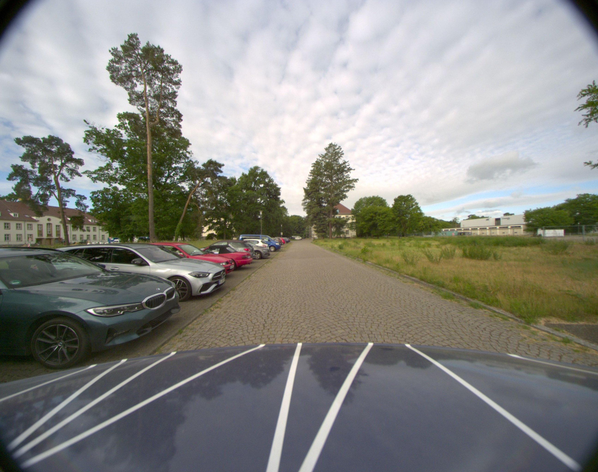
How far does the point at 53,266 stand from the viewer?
3.79 m

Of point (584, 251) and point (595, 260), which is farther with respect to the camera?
point (584, 251)

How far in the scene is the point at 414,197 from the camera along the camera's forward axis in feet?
171

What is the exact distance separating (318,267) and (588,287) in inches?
332

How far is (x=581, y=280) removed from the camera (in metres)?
6.11

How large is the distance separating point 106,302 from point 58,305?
1.52ft

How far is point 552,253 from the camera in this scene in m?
11.5

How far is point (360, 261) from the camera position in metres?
13.5

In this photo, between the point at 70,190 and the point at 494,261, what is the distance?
6409cm

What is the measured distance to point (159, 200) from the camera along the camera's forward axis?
42.8 metres

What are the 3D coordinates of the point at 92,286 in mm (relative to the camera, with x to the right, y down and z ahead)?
(-3489, 807, 3535)

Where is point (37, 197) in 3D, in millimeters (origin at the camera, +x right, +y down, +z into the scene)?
(-47570, -7396, 38010)

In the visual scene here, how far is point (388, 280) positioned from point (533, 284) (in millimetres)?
3879

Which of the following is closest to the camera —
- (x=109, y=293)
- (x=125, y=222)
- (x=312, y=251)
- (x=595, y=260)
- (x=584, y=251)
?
(x=109, y=293)

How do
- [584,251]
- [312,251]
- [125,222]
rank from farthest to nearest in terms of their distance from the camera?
[125,222] > [312,251] > [584,251]

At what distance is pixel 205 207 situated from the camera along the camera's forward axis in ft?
157

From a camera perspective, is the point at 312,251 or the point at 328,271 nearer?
the point at 328,271

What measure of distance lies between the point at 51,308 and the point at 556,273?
12631 mm

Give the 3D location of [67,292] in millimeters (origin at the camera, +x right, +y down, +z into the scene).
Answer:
(-3467, 807, 3124)

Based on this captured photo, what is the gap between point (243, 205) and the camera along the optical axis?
65346mm

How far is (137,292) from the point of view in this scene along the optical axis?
345cm

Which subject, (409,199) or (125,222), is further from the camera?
(125,222)

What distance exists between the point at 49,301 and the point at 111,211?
7607 centimetres
